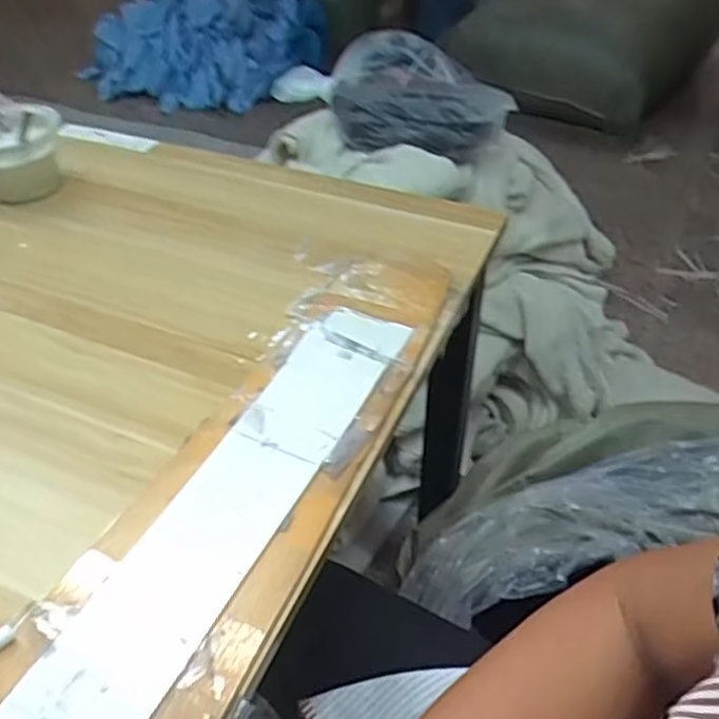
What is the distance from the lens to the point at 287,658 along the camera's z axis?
1.815ft

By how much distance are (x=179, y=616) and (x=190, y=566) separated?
0.033 metres

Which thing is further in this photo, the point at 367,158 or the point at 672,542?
the point at 367,158

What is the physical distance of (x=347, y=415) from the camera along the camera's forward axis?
533 mm

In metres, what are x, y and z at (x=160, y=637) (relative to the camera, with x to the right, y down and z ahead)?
(-0.116, 0.162, 0.413)

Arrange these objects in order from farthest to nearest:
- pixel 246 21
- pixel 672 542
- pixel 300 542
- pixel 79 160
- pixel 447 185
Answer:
pixel 246 21, pixel 447 185, pixel 672 542, pixel 79 160, pixel 300 542

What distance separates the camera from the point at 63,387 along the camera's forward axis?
57.2cm

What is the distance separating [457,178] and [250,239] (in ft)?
1.465

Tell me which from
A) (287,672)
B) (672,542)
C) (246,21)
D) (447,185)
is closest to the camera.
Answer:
(287,672)

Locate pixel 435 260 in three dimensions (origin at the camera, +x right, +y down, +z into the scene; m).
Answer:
(0.074, -0.095, 0.684)

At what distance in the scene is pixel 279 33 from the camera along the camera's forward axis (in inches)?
88.95

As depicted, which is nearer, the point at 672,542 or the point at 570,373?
the point at 672,542

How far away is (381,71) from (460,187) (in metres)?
0.215

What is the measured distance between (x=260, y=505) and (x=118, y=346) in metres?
0.220

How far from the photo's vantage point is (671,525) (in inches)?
36.41

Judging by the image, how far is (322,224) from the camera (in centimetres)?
73.2

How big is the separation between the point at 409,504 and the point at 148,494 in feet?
2.715

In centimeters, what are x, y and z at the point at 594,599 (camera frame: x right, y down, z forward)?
(11.8, 12.1, 35.7)

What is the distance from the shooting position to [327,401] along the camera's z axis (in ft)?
1.784

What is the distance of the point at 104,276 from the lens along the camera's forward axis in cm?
67.6

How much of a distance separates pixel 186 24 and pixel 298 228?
1820 mm

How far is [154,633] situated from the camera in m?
0.414

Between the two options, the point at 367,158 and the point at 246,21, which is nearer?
the point at 367,158
